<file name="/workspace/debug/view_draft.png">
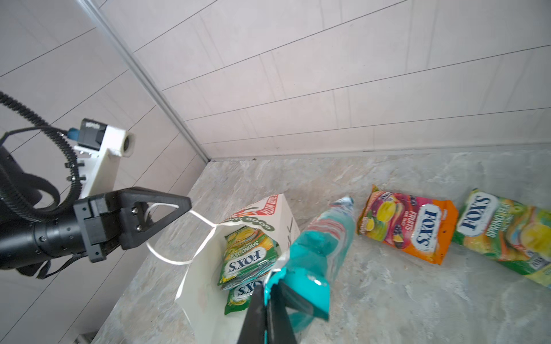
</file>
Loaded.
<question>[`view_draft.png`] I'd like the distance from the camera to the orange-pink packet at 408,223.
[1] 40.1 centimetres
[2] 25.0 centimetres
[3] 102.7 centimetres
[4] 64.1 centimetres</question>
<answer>1</answer>
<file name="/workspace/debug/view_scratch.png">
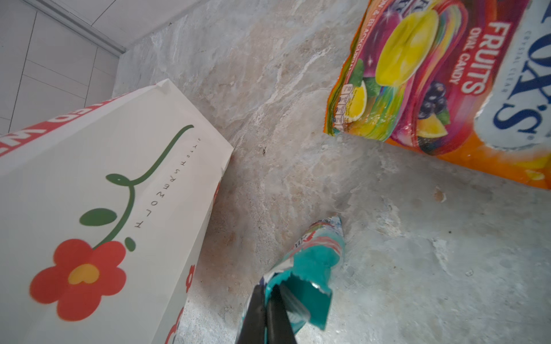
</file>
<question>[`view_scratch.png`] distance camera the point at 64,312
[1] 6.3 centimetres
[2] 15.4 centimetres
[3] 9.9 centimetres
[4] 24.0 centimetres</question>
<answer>3</answer>
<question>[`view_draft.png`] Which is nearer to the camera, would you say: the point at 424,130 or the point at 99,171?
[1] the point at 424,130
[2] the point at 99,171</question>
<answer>2</answer>
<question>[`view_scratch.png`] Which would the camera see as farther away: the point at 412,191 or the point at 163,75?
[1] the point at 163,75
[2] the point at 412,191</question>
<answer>1</answer>
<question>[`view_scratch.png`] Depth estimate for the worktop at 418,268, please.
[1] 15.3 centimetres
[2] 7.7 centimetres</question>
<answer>1</answer>
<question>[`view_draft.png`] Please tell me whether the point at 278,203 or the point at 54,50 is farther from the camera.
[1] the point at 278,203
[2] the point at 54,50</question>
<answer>2</answer>
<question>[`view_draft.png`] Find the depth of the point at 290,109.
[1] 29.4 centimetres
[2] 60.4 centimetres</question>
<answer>2</answer>
